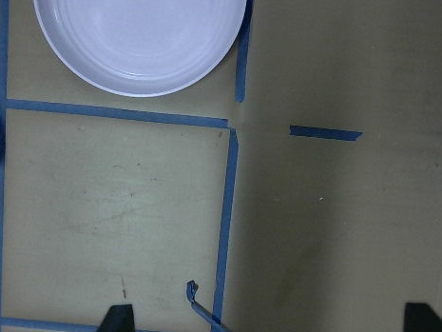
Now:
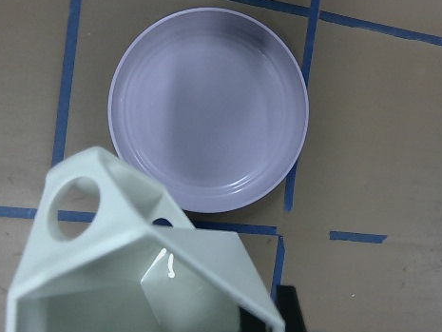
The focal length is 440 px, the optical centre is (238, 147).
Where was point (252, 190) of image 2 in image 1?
[191, 76]
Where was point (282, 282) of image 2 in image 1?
[237, 180]
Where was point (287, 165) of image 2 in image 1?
[227, 46]
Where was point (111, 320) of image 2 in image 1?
out of view
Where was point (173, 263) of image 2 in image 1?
out of view
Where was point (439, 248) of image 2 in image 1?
[432, 150]
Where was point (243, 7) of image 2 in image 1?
out of view
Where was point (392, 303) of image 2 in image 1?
[371, 211]
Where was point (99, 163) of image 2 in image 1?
moved
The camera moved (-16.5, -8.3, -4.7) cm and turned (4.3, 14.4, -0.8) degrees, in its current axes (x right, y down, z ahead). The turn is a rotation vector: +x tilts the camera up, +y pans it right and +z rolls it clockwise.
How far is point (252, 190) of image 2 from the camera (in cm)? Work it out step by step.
Same point in image 1: (191, 76)
Lens distortion: small
Corrected for the turn = (191, 76) rotated by (-4.3, -14.4, 0.8) degrees = (75, 105)
Disparity in x = 75 - 252 = -177 px
Pixels from centre = 75 - 238 = -163 px
Depth = (focal length * move right - pixels from centre * move ahead) / disparity = (440 * (-16.5) - (-163) * (-4.7)) / (-177) = (-7260 - 766.1) / (-177) = -8026.1 / (-177) = 45.3 cm
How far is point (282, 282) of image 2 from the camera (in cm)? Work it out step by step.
Same point in image 1: (237, 180)
Lens distortion: small
Corrected for the turn = (237, 180) rotated by (-4.3, -14.4, 0.8) degrees = (123, 214)
Disparity in x = 123 - 282 = -159 px
Pixels from centre = 123 - 238 = -115 px
Depth = (focal length * move right - pixels from centre * move ahead) / disparity = (440 * (-16.5) - (-115) * (-4.7)) / (-159) = (-7260 - 540.5) / (-159) = -7800.5 / (-159) = 49.1 cm
